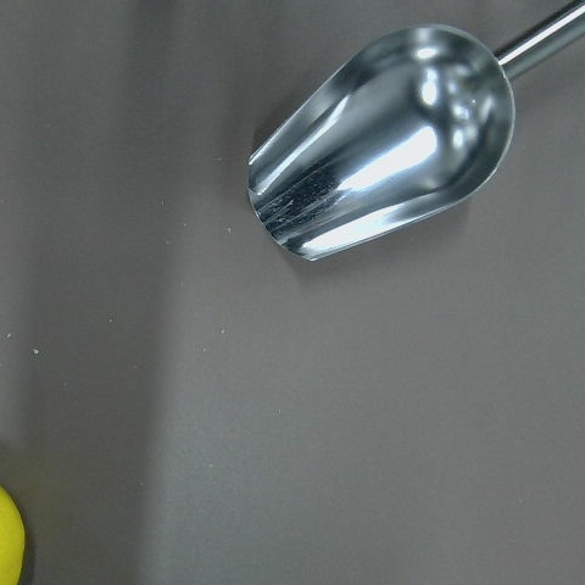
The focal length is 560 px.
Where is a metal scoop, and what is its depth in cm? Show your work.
Location: (406, 131)
Edges: (377, 42), (497, 164)
Span in pixels = sqrt((497 - 377)**2 + (164 - 42)**2) = 171 px
True span ~ 9.2 cm
Distance from the camera = focal length * true span / span in pixels = 560 * 9.2 / 171 = 30.1 cm
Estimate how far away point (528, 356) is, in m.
0.349
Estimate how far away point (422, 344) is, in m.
0.349
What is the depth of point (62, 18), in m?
0.334
